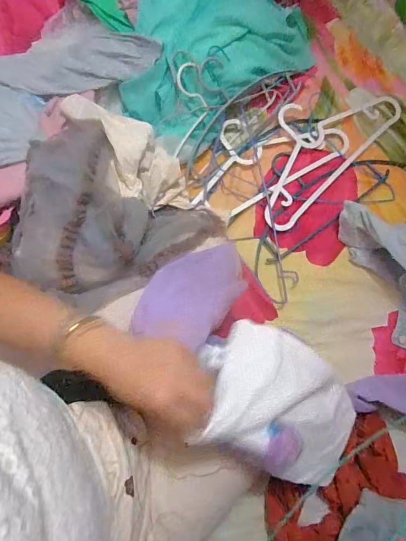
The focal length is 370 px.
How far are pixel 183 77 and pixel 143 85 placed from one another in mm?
74

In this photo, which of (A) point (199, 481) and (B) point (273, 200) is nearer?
(A) point (199, 481)

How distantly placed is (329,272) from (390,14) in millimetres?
618

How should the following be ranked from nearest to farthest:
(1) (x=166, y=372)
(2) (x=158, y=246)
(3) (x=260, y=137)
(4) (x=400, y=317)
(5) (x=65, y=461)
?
(5) (x=65, y=461) → (1) (x=166, y=372) → (2) (x=158, y=246) → (4) (x=400, y=317) → (3) (x=260, y=137)

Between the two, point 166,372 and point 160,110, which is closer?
point 166,372

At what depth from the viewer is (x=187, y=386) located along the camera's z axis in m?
0.374

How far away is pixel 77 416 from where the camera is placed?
1.458ft

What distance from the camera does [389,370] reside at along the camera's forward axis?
618 millimetres

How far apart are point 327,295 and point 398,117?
0.404 m

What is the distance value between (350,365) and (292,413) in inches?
8.81

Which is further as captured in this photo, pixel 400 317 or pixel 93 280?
pixel 400 317

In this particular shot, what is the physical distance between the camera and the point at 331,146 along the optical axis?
708 millimetres

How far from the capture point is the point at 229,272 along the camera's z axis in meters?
0.550

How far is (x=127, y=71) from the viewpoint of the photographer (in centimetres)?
64.0

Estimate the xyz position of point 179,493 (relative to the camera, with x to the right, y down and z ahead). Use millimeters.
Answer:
(-28, 275, 477)

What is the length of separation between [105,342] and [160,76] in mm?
492

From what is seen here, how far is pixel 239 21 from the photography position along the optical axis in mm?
667

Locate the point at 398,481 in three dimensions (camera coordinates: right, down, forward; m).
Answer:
(0.297, 0.315, 0.567)

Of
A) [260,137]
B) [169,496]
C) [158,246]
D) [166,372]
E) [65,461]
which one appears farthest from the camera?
[260,137]

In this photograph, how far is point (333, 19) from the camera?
0.774 m

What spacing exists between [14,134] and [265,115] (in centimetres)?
45.8

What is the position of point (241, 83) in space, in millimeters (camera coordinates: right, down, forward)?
(73, -351, 664)

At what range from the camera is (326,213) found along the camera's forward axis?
0.685 metres
